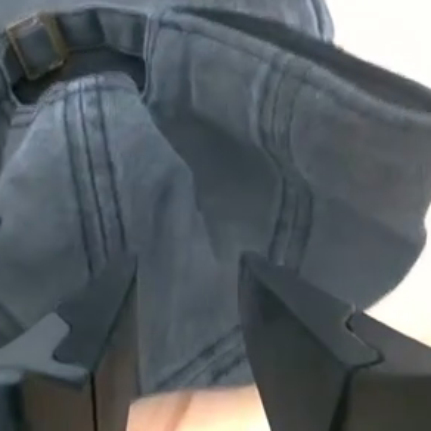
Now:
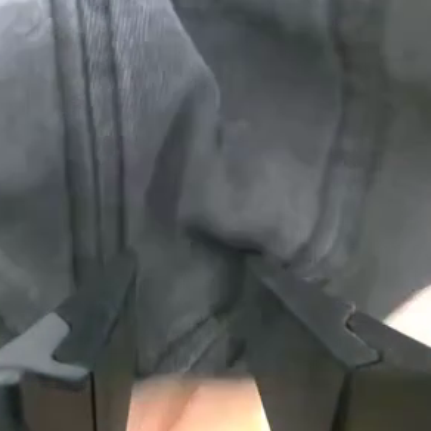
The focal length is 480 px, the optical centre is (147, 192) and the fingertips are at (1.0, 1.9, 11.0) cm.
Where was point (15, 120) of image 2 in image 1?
[46, 207]
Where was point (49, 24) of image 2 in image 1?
[65, 140]
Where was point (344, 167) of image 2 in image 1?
[286, 234]
